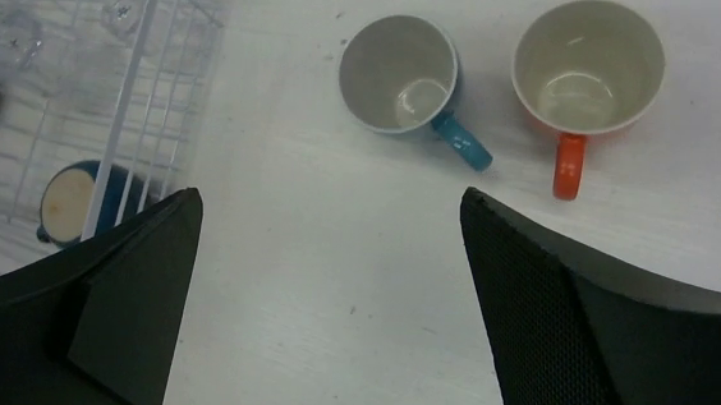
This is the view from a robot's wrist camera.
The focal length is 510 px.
Input: A curtain drawn across the picture starting from the right side would cover which first, the light-blue mug at <400, 65> or the orange mug at <591, 59>?
a. the orange mug
b. the light-blue mug
Output: a
Input: Suppose someone nudged the light-blue mug at <400, 65> farther from the gripper. In the camera's view, would it shift left or right?
a. right
b. left
Output: a
